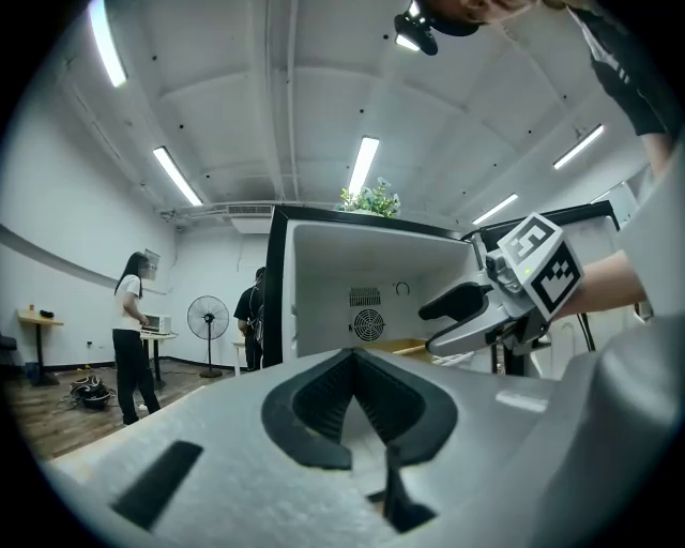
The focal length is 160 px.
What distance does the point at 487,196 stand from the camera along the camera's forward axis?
3.175m

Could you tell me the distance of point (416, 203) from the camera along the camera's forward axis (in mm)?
3790

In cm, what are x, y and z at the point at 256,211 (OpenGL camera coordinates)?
(-166.5, 116.0, -271.6)

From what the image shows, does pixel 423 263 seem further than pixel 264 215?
No

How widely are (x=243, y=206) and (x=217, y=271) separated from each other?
61.09 inches

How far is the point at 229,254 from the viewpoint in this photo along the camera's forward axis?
3154 millimetres

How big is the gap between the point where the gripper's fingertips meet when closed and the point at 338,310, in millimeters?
290

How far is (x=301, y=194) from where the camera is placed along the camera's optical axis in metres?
3.181

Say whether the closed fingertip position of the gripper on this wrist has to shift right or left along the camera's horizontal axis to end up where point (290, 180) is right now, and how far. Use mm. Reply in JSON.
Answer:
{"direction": "left", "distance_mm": 1003}

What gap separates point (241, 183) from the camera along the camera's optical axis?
8.387 ft

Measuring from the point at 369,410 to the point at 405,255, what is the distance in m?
0.286

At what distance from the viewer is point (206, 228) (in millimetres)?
3142

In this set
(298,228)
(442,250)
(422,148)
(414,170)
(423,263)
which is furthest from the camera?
(414,170)

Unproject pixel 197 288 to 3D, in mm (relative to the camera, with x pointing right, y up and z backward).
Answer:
(-3195, -340, -2784)

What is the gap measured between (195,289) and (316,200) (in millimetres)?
3344

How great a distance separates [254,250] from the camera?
3.282 meters

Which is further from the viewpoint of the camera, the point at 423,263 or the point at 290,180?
the point at 290,180

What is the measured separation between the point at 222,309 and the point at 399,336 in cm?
343.2

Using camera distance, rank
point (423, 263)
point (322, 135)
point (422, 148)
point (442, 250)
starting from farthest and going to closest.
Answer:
point (422, 148) → point (322, 135) → point (423, 263) → point (442, 250)

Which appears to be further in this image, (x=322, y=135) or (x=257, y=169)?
(x=257, y=169)

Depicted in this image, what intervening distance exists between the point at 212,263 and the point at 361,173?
3.516m

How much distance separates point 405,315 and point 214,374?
357.8 cm

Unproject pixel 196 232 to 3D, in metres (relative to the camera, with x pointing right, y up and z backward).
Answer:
(-3.603, 0.975, -3.051)

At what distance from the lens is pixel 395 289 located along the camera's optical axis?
1.505 ft

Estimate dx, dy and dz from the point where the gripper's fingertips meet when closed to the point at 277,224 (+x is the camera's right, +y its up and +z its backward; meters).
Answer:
(-0.096, 0.117, -0.089)

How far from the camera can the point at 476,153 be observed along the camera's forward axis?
218.9 centimetres

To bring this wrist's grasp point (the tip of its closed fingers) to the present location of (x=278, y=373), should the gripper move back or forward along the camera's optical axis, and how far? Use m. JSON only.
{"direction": "back", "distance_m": 0.035}
